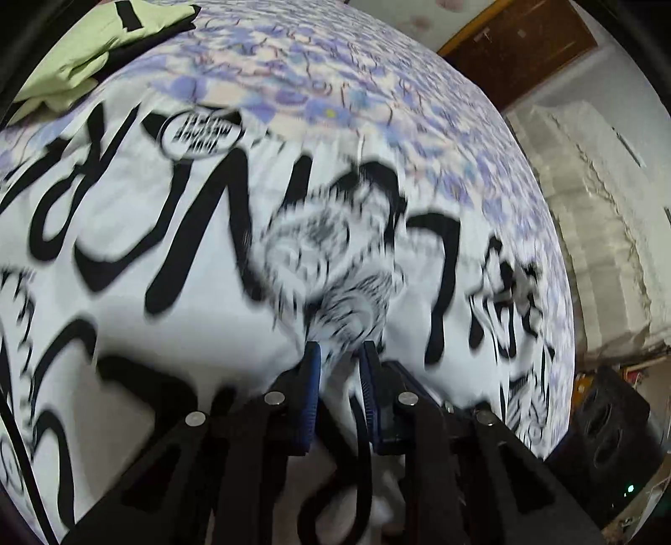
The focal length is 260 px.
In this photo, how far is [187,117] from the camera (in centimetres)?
14.1

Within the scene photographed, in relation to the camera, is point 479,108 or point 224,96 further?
point 479,108

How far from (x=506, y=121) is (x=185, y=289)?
6.581 feet

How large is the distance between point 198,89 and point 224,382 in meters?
0.235

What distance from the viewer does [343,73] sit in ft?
0.887

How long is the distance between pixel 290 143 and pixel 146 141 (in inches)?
4.38

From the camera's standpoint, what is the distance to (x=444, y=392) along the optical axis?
0.162 m

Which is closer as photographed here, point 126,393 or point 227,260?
point 126,393

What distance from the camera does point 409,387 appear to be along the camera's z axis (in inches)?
3.18

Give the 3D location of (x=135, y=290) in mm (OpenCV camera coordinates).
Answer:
(-99, 4, 101)

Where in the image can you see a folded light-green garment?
(97, 45)

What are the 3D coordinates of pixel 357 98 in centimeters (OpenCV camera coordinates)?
(2.9, -22.7, 25.5)

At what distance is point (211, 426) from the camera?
59 millimetres

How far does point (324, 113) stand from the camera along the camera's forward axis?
0.703 ft

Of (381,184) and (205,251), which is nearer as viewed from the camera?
(205,251)

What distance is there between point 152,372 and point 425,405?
11.5 centimetres

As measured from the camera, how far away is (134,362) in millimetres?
90

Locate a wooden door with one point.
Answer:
(520, 50)

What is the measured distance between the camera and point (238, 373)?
112mm
